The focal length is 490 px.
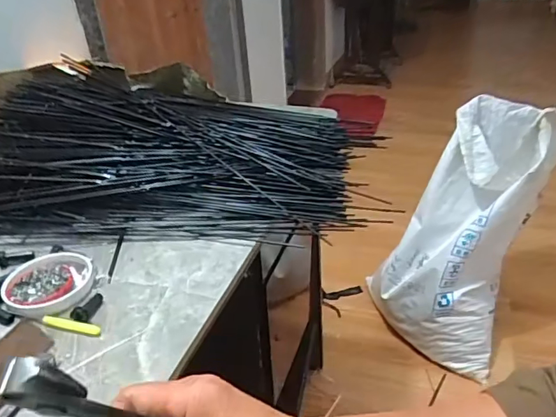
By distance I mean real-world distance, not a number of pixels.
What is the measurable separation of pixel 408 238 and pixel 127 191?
92.6 cm

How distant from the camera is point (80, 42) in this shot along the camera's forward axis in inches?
49.12

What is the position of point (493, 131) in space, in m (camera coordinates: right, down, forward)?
(0.631, -0.225, 1.407)

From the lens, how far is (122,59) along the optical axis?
7.478ft

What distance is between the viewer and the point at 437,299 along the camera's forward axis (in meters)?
1.318

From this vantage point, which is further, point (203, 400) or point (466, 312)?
point (466, 312)

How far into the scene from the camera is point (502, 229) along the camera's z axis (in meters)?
1.308

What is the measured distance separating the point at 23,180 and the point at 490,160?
1168 mm

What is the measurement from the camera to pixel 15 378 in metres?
0.190

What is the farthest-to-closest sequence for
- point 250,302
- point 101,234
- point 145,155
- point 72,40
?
point 72,40, point 250,302, point 145,155, point 101,234

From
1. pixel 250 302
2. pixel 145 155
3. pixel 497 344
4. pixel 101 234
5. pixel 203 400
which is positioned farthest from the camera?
pixel 497 344

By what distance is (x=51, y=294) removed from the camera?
1.727 feet

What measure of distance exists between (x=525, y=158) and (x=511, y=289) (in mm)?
673

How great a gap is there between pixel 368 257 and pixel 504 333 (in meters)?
0.530

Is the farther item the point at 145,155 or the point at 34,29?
the point at 34,29

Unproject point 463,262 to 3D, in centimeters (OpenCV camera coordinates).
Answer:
(50.1, 14.5, 129.6)

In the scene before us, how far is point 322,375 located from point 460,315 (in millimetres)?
421

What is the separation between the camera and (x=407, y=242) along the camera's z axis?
1.389m

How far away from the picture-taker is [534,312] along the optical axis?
1645mm

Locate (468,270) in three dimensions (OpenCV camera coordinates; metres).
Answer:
(0.524, 0.169, 1.321)

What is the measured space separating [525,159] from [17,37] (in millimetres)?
1384

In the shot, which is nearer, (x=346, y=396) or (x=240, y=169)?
(x=240, y=169)

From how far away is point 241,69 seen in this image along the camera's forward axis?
2366mm
